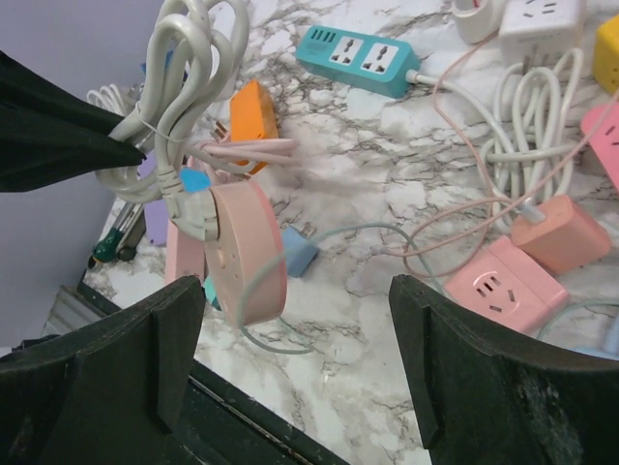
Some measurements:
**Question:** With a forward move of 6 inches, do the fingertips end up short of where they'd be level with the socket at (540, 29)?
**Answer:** yes

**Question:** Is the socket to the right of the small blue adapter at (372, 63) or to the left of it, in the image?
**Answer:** right

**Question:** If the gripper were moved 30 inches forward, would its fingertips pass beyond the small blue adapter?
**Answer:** yes

